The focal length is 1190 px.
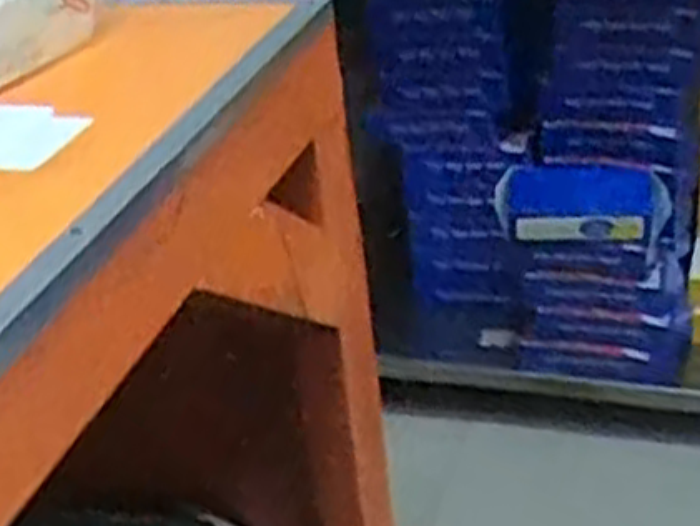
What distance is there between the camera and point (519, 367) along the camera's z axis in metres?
1.721

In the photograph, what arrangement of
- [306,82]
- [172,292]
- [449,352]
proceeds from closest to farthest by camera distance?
[172,292] → [306,82] → [449,352]

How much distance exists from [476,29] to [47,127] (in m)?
1.086

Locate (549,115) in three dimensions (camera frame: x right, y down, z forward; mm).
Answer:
(277, -204, 1652)

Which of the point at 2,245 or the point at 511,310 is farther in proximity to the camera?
the point at 511,310

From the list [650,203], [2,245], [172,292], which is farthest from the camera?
[650,203]

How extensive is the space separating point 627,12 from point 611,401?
0.553 meters

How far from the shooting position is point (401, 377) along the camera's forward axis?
1.807 m

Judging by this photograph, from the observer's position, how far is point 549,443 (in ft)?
5.722

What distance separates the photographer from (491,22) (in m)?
1.585

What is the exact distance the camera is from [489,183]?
169.1 centimetres

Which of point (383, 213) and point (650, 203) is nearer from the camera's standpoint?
point (650, 203)

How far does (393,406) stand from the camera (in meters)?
1.817

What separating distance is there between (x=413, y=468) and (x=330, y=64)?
3.506 ft

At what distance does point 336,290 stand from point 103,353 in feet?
0.914

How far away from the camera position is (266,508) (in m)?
0.957

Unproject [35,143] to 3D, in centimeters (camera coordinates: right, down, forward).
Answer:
(-15.3, -5.8, 57.4)

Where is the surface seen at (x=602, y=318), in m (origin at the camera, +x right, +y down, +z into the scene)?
(0.347, 0.076, 1.650)

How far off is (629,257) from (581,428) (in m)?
0.272

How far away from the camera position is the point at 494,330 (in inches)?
69.15

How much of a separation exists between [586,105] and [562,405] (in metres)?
0.438

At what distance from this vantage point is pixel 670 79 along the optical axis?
157.5 centimetres

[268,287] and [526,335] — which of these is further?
[526,335]
